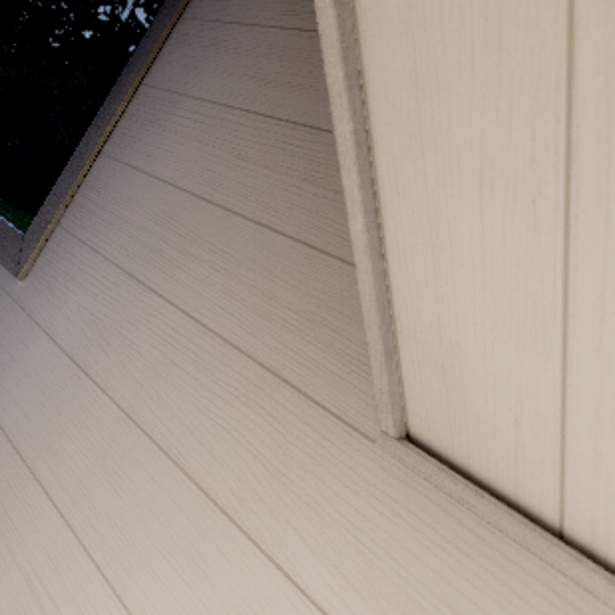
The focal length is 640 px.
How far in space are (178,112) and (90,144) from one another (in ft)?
1.09

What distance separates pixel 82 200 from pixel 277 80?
68cm

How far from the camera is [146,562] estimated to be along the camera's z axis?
1.19 metres

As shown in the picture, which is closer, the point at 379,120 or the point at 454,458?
the point at 379,120

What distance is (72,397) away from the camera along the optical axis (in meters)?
1.49

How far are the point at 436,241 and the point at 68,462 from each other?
104 cm

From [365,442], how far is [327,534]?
13cm

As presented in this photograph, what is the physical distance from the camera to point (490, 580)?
0.79m

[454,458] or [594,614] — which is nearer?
[594,614]

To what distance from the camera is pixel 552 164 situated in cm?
49

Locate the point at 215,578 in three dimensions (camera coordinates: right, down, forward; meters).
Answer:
(-0.13, 0.40, 1.08)

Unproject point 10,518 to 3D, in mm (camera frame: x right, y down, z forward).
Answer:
(-582, 408, 1487)

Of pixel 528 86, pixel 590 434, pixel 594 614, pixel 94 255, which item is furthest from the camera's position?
pixel 94 255

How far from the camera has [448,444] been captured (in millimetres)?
825

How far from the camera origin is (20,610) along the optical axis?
53.8 inches

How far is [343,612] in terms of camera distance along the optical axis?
2.99 ft

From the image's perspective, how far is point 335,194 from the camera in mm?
1155

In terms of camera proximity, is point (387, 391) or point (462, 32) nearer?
point (462, 32)

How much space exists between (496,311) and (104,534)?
92 centimetres

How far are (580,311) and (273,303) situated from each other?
2.28 ft

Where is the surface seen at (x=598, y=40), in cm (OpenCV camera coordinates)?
(21, -19, 41)

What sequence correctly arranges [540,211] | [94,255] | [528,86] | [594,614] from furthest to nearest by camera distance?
[94,255], [594,614], [540,211], [528,86]

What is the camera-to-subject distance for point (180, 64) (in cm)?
168
